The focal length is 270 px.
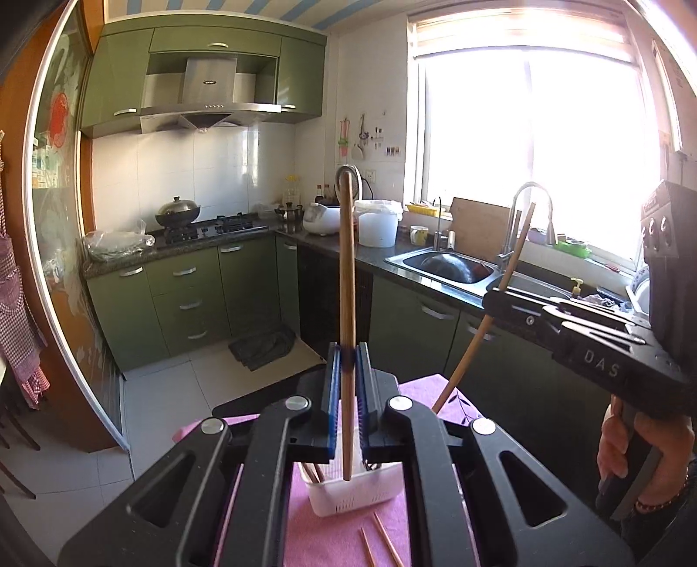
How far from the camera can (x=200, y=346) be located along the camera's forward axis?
1.60 metres

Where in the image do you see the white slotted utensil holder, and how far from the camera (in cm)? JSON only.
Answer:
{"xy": [354, 495], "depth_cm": 25.5}

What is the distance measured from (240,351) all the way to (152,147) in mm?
1631

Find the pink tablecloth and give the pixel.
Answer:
[331,541]

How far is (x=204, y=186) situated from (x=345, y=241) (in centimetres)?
209.1

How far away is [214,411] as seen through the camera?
1.24 meters

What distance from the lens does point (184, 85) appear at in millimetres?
1111

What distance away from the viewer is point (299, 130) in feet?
6.61

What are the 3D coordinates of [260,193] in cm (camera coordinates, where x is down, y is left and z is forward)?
(-77.4, 71.3, 207.3)

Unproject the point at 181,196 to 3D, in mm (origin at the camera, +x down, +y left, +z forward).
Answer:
(-665, 1221, 1646)

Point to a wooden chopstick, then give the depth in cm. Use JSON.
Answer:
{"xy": [346, 284], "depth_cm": 11.5}

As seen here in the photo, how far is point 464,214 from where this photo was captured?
1.25 metres

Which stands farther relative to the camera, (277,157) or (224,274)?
(277,157)

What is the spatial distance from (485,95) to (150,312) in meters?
2.30

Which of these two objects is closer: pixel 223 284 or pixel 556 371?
pixel 556 371

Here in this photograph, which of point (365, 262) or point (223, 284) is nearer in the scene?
point (365, 262)

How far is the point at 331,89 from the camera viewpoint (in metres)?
1.65

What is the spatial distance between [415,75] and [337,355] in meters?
1.82

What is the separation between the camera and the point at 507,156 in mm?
1091

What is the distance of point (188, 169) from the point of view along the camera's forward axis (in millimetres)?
1611
